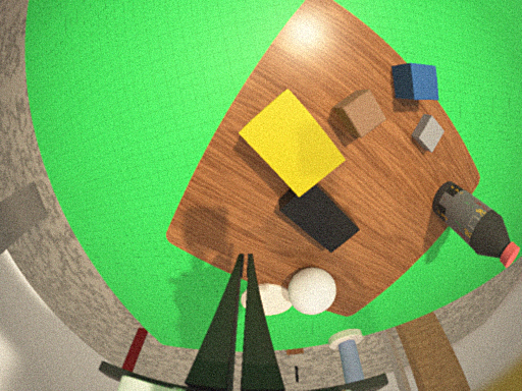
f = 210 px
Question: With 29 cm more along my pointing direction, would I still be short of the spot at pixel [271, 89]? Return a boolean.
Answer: false

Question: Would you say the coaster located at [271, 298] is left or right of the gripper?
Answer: Compared with the jaws, the coaster located at [271, 298] is off to the right.

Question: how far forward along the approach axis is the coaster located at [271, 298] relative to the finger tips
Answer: The gripper's remaining advance to be level with the coaster located at [271, 298] is 12.6 cm.

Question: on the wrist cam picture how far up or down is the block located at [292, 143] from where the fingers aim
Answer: According to the wrist camera, the block located at [292, 143] sits relative to the claw's center line at 6.1 cm up.

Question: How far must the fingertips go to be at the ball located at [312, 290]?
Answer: The straight-line distance between the gripper tips and the ball located at [312, 290] is 16.5 cm.

